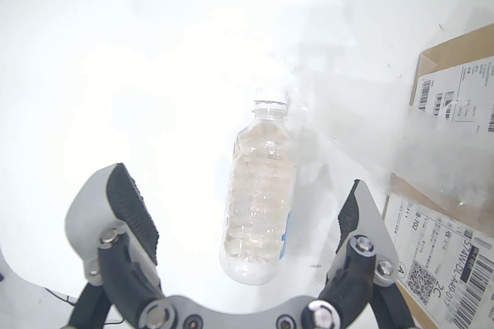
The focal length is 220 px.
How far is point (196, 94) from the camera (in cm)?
22.9
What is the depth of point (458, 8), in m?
0.194
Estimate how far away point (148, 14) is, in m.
0.213
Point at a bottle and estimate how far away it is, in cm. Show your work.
Location: (265, 149)
Endpoints: (229, 181), (293, 190)
Apparent size = sqrt((293 - 229)^2 + (190 - 181)^2) = 65 px
Actual size: about 5.6 cm
Depth = focal length * actual size / apparent size = 220 * 5.6 / 65 = 19.0 cm
